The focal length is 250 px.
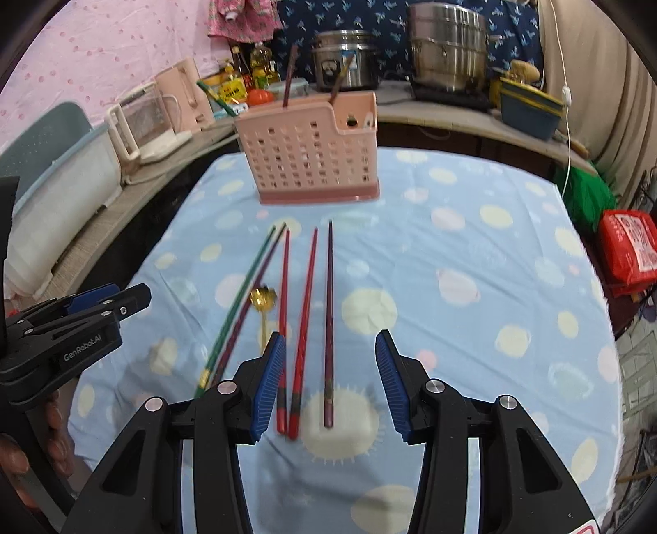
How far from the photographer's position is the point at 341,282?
0.855 ft

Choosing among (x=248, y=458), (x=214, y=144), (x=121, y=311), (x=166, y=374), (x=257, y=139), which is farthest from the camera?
(x=214, y=144)

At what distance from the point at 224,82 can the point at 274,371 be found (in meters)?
1.04

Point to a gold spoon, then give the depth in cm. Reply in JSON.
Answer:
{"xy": [263, 302], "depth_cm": 24.7}

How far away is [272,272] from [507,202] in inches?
14.16

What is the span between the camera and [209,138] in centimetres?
51.1

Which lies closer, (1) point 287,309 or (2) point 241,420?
(2) point 241,420

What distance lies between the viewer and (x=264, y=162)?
0.32m

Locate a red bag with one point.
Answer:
[628,247]

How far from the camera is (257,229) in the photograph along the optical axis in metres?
0.34

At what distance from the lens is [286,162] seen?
312 millimetres

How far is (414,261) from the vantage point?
10.42 inches

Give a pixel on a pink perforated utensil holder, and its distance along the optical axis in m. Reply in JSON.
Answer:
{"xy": [314, 154], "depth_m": 0.299}

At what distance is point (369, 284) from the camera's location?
254 millimetres

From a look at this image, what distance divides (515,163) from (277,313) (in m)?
0.81

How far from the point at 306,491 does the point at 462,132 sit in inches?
32.40

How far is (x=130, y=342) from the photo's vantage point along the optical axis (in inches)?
9.43

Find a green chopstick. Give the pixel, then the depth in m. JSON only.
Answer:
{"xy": [240, 295], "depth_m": 0.267}

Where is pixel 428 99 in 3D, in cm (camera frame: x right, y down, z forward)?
(30.7, -55.3, 61.3)

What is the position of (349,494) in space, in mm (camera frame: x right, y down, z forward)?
(14, 160, 135)
